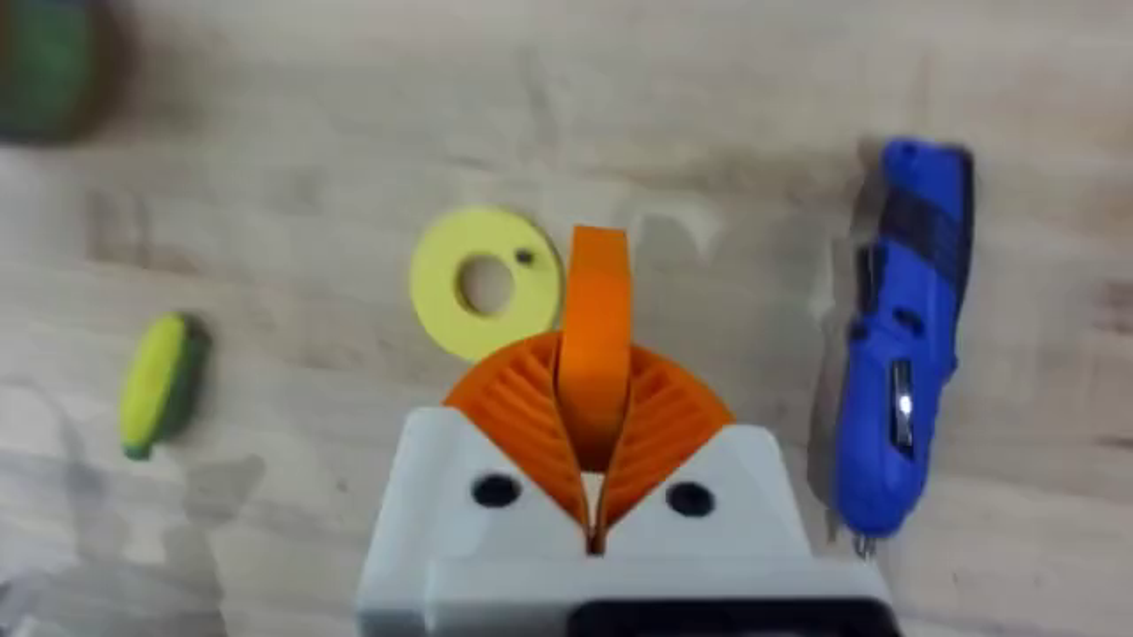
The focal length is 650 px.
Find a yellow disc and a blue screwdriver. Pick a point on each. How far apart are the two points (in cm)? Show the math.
Yellow disc: pixel (482, 230), depth ≈ 37.6 cm
Blue screwdriver: pixel (914, 262), depth ≈ 32.8 cm
Gap in the image plane ≈ 22.7 cm
Depth gap = 37.6 − 32.8 = 4.8 cm
Distance = √(gap in the image plane² + depth gap²) = √(22.7² + 4.8²) = 23.2 cm
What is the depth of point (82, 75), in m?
0.382
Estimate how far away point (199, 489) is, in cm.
43.3
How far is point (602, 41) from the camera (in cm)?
36.9
